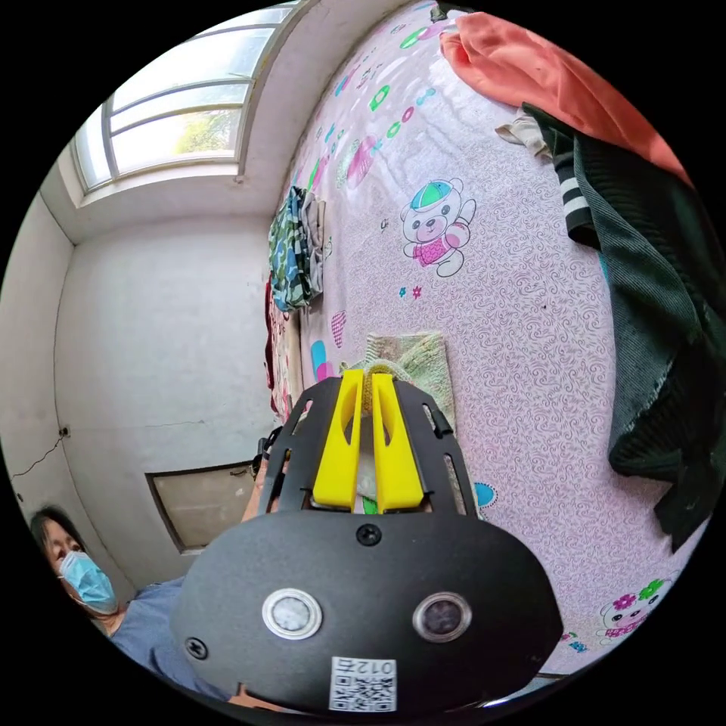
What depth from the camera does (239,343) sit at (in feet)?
6.670

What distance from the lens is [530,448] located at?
7.01 inches

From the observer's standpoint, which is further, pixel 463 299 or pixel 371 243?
pixel 371 243

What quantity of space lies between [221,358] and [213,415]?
1.965 ft

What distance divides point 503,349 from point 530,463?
132 millimetres

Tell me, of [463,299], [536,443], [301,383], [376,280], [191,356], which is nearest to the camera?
[536,443]

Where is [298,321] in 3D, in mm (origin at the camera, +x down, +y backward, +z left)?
(-237, -1017, 331)

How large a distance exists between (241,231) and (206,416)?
216.7 cm

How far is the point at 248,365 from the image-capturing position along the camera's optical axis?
2064 mm

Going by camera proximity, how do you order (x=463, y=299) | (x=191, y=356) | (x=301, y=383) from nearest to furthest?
(x=463, y=299)
(x=301, y=383)
(x=191, y=356)

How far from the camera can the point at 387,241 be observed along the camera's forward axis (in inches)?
14.33

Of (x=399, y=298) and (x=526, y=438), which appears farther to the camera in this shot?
(x=399, y=298)

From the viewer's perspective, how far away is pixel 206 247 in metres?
1.805

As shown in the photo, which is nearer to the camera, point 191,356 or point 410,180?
point 410,180

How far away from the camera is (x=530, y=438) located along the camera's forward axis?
0.587 feet

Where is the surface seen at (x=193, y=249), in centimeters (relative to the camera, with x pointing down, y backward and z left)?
(-136.7, -172.2, 194.7)

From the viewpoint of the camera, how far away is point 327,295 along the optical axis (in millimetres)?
661

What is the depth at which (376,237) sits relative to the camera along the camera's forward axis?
0.396 metres

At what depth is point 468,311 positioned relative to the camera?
240mm

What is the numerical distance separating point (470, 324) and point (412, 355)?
0.094 metres

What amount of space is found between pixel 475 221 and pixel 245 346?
233.5 centimetres

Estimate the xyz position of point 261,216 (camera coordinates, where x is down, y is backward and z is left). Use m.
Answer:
(-1.958, -2.129, 1.329)

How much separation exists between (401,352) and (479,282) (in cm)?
15.5
